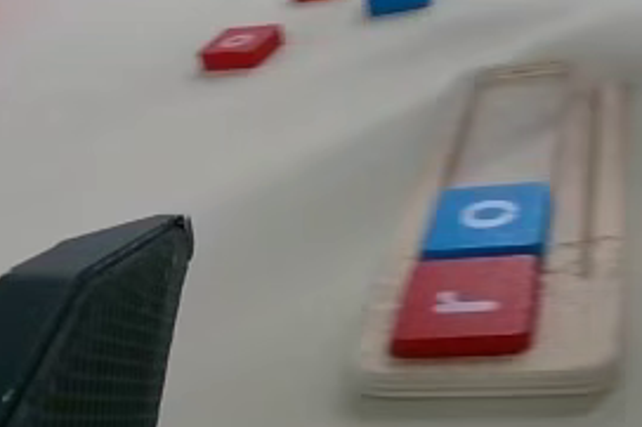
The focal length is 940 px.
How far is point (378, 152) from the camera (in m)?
0.316
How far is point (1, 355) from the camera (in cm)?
6.7
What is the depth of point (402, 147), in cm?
31.6
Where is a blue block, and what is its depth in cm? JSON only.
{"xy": [475, 220], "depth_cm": 24.5}
